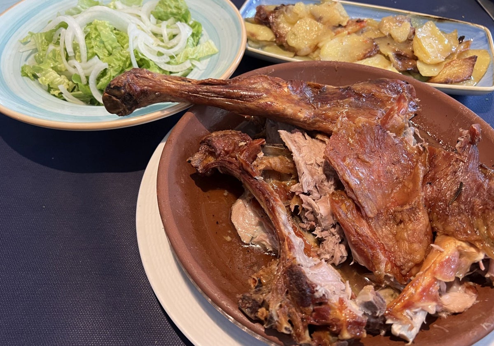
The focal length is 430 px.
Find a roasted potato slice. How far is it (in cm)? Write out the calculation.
Position in the image: (348, 48)
Edges: (319, 52), (377, 46)
Span in pixels = √((377 - 319)² + (52 - 46)²) = 58 px
Physical span ≈ 5.3 cm
Distance = focal length · physical span / span in pixels = 430 · 5.3 / 58 = 39.3 cm
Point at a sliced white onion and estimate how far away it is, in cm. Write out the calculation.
Position in the image: (63, 53)
Edges: (60, 31), (72, 74)
Span in pixels = √((72 - 60)² + (74 - 31)²) = 45 px
Physical span ≈ 3.8 cm
Distance = focal length · physical span / span in pixels = 430 · 3.8 / 45 = 36.3 cm
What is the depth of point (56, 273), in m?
0.294
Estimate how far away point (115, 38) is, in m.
0.379
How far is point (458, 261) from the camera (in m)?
0.228
